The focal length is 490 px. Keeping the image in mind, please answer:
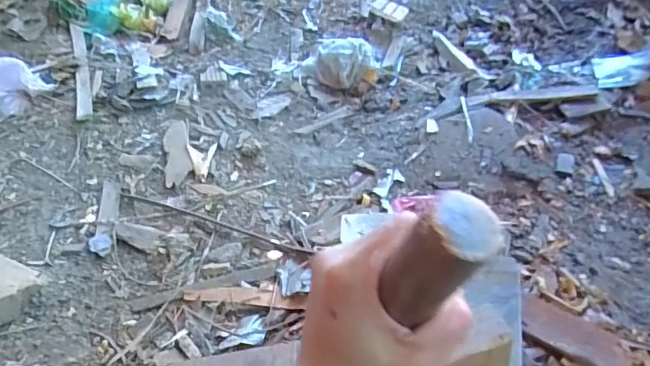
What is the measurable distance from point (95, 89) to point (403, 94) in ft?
2.491

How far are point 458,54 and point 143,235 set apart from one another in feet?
2.753

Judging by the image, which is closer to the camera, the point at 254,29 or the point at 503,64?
the point at 503,64

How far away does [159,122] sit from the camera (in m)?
1.118

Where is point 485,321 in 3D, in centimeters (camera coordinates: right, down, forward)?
(13.7, 11.9, 41.7)

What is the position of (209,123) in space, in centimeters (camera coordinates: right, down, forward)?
(-26.1, -13.4, 110.0)

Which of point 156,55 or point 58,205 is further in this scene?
point 156,55

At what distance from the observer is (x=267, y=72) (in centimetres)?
125.7

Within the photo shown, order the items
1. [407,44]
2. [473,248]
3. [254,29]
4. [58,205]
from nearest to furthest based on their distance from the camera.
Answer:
[473,248] → [58,205] → [407,44] → [254,29]

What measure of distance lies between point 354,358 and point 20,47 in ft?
5.074

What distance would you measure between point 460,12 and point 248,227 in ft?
2.890

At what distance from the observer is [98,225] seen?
0.896 metres

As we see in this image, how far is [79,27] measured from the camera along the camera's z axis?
144.9cm

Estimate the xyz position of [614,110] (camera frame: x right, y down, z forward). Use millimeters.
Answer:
(598, -149, 1007)

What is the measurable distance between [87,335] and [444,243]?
0.726m

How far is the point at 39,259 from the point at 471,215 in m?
0.876

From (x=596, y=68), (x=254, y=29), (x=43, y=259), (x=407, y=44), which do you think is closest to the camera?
(x=43, y=259)

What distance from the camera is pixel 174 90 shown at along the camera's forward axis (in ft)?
3.928

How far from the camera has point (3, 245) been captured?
87.5cm

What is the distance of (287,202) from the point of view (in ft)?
3.045

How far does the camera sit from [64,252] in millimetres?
858

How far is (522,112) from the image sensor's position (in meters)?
1.022

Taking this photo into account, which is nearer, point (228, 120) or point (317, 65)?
point (228, 120)
